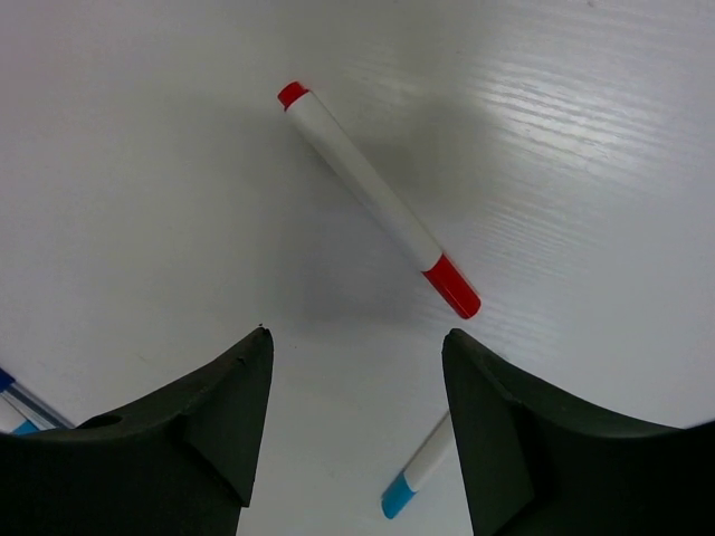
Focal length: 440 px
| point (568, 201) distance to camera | 175 millimetres. |
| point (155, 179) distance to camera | 198 millimetres. |
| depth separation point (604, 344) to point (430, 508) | 62 millimetres. |
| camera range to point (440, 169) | 177 millimetres. |
